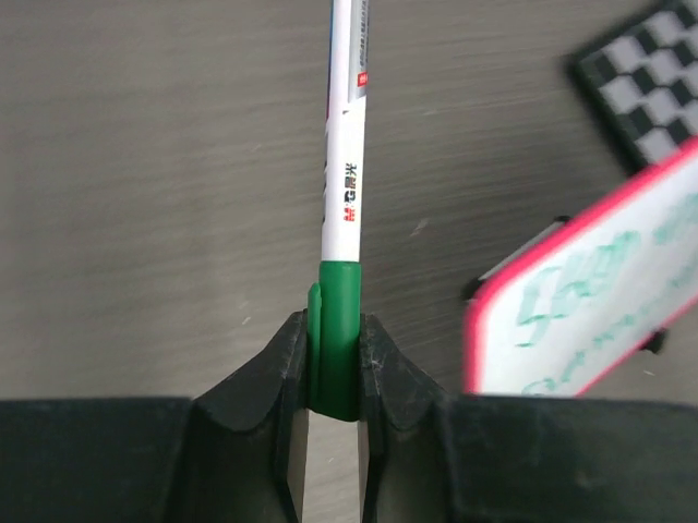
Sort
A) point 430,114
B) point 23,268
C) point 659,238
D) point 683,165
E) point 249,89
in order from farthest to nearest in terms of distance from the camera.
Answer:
point 430,114
point 249,89
point 23,268
point 659,238
point 683,165

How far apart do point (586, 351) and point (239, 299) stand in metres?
0.300

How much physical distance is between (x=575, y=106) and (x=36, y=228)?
56.2 centimetres

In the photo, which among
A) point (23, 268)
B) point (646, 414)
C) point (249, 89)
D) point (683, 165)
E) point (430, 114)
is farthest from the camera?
point (430, 114)

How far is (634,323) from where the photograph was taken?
43.1 centimetres

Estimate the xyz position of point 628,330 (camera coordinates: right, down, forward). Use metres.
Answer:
(0.256, 0.064, 0.435)

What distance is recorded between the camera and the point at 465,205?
488 mm

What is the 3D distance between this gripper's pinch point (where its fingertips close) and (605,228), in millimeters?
187

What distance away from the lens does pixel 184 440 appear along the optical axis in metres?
0.037

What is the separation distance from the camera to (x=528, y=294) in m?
0.251

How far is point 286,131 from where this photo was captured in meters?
0.454

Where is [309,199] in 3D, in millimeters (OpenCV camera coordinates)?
(-38, -59, 450)

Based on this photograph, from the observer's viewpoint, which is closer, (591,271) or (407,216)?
(591,271)

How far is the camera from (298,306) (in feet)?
1.420

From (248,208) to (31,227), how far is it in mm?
182

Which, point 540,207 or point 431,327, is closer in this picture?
point 431,327

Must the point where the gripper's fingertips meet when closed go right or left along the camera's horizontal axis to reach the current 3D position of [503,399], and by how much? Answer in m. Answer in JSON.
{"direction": "right", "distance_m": 0.017}

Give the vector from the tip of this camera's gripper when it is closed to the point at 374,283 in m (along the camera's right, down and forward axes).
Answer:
(0.030, 0.003, 0.304)

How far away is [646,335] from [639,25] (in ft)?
1.173

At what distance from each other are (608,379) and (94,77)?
58.7 cm

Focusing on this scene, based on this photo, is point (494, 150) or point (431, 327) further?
point (494, 150)

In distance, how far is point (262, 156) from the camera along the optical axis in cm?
44.5

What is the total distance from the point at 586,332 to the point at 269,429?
0.361 meters

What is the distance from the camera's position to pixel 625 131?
52.6 cm

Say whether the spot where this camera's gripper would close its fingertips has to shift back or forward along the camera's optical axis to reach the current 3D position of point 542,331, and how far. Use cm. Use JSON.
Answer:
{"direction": "forward", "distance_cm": 15.3}

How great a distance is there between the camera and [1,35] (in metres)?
0.405

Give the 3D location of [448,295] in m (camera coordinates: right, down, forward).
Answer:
(0.099, 0.034, 0.470)
